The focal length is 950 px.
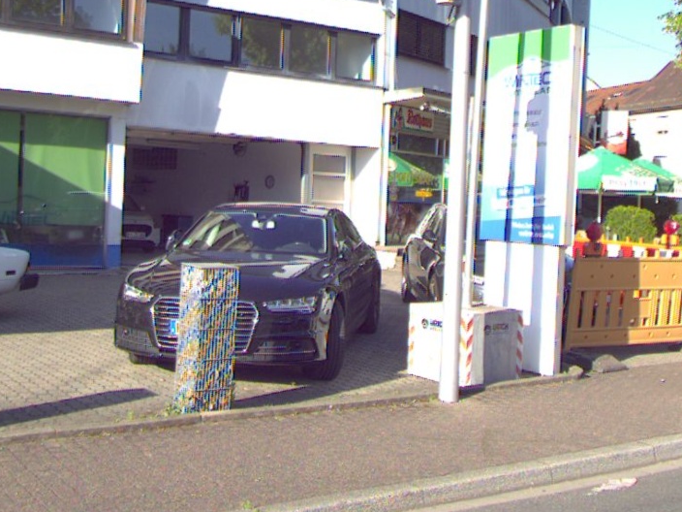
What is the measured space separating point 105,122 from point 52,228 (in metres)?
2.16

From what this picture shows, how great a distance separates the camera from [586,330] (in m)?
10.2

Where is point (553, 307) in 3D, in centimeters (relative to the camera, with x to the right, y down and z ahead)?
(233, 54, 1071)

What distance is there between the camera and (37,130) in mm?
17153

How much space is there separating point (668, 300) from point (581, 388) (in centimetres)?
333

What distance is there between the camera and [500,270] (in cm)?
915

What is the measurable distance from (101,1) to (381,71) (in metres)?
6.58

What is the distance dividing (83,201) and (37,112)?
1.82 meters

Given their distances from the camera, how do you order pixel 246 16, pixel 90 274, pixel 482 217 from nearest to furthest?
pixel 482 217, pixel 90 274, pixel 246 16

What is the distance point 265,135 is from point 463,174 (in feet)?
51.8

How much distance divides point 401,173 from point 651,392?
14.9m

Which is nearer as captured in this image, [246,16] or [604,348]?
[604,348]

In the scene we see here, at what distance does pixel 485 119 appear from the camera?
9.26 m

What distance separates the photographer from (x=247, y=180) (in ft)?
79.1

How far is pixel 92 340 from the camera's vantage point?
9.18 metres

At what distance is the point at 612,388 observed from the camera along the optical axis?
807cm

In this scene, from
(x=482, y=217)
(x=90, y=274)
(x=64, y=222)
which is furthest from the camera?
(x=64, y=222)

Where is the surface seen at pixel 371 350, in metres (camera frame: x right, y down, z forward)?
(0.29, 0.89, 9.49)

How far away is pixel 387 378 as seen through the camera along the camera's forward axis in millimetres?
8089

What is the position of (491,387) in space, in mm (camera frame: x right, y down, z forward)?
(1199, 1009, 7841)

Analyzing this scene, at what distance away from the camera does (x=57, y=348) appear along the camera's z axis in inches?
341

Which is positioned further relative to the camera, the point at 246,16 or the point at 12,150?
the point at 246,16

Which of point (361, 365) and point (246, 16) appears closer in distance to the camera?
point (361, 365)
